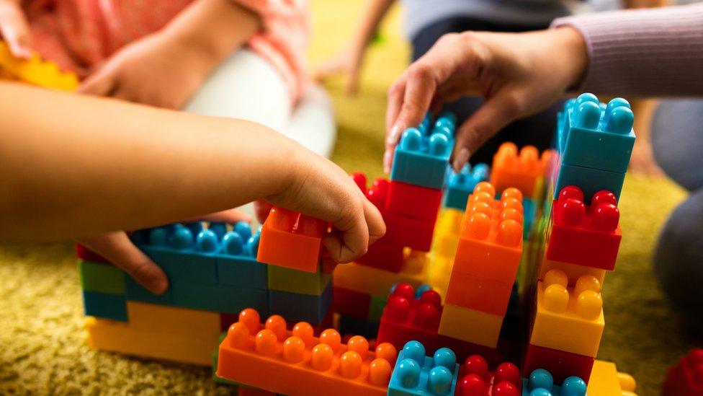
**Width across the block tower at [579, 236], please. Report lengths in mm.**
44

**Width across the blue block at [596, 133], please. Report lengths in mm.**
47

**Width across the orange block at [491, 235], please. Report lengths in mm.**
37

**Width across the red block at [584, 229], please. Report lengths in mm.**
43

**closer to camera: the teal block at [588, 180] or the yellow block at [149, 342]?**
teal block

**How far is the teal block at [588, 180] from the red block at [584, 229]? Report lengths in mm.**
38

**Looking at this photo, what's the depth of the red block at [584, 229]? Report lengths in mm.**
546

